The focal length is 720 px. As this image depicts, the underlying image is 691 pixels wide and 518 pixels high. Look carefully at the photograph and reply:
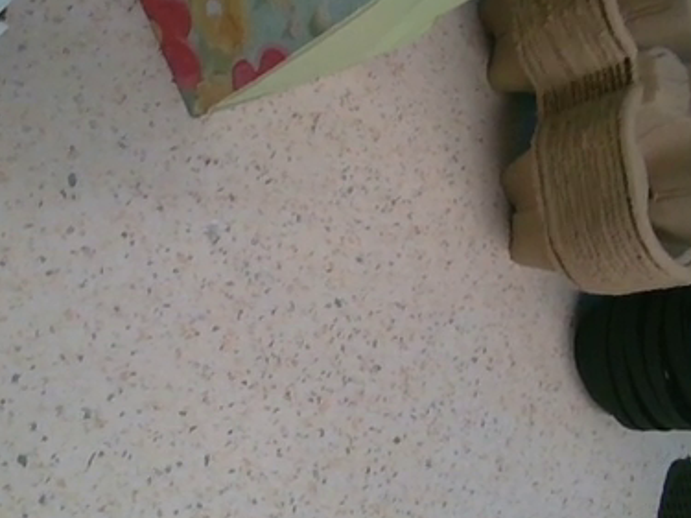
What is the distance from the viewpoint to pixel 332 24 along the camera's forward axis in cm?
23.3

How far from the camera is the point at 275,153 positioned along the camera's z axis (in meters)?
0.337

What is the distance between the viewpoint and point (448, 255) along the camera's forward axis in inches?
15.76

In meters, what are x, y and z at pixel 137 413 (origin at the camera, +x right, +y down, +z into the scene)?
(-0.081, 0.060, 0.277)

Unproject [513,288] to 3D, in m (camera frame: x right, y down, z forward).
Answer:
(0.098, 0.017, 0.429)

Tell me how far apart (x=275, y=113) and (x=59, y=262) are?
0.127 metres

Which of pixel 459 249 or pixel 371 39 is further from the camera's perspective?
pixel 459 249

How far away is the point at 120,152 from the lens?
28.9 centimetres

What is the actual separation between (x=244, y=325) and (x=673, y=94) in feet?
0.843

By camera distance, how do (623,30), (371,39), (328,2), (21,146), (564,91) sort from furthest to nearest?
(564,91) → (623,30) → (371,39) → (21,146) → (328,2)

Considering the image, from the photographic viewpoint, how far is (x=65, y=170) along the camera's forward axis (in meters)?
0.273

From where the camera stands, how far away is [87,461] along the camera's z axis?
0.263 m

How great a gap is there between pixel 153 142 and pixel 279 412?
0.129 meters

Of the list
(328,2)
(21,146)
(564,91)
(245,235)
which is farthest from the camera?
(564,91)

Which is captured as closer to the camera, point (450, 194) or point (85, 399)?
point (85, 399)

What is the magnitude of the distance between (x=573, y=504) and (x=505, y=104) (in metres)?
0.245

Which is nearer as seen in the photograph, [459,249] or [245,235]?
[245,235]

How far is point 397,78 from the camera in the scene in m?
0.395

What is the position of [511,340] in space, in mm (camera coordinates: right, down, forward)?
(95, 46, 421)

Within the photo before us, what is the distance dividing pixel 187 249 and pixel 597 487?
0.995 ft

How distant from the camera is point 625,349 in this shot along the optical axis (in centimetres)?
42.1

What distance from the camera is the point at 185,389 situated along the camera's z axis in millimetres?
292

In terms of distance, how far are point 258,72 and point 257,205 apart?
0.075 meters
